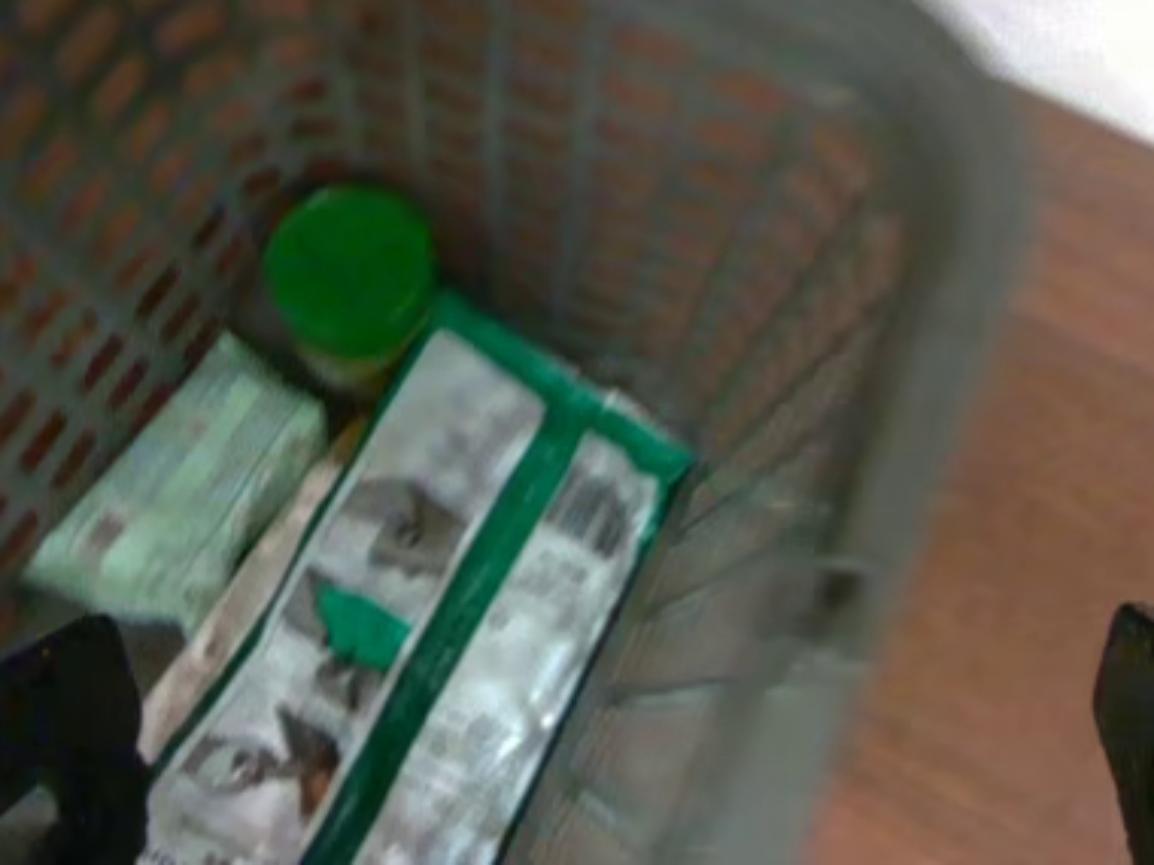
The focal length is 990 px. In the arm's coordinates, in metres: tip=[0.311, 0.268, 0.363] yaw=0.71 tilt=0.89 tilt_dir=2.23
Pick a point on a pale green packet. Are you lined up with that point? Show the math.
Pale green packet: at (144, 550)
Spot straight below the gripper: (562, 750)
Error right in the picture ≈ -0.172 m
Error up in the picture ≈ 0.070 m
Picture right, in the arm's axes = (cos(yaw), sin(yaw)) = (cos(0.71), sin(0.71)) = (0.758, 0.652)
Picture up, in the arm's axes = (-sin(yaw), cos(yaw)) = (-0.652, 0.758)
Move = error right × picture right + error up × picture up = -0.172 × (0.758, 0.652) + 0.070 × (-0.652, 0.758) = (-0.176, -0.059) m
New position = tip + move = (0.311, 0.268) + (-0.176, -0.059) = (0.135, 0.209) m
Distance to move = √((-0.176)² + (-0.059)²) = 0.186 m
Lined up (within 0.02 m)? 0.186 ≥ 0.02, so no
